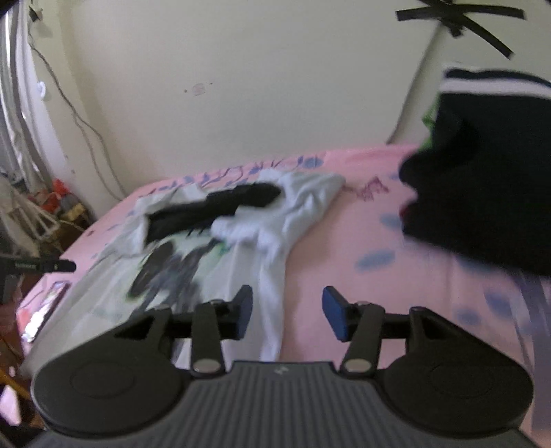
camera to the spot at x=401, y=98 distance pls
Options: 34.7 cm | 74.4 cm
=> 34.7 cm
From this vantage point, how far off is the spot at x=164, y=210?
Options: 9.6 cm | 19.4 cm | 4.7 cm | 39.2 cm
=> 39.2 cm
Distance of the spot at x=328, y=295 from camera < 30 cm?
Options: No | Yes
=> Yes
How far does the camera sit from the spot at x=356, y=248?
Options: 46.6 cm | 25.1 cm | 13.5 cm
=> 25.1 cm
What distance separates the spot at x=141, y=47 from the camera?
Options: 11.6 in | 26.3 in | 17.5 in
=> 17.5 in
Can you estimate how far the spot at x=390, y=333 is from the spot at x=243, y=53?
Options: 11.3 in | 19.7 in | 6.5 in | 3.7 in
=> 19.7 in
